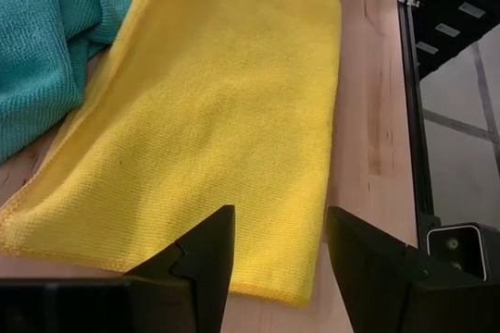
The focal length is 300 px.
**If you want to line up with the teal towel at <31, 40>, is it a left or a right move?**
Left

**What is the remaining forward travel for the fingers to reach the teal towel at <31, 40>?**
Approx. 8.8 cm

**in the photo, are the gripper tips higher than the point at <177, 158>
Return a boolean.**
False

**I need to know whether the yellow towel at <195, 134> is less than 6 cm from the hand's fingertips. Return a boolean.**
False

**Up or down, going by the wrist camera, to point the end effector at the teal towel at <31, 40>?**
Up

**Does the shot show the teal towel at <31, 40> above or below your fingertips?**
Above

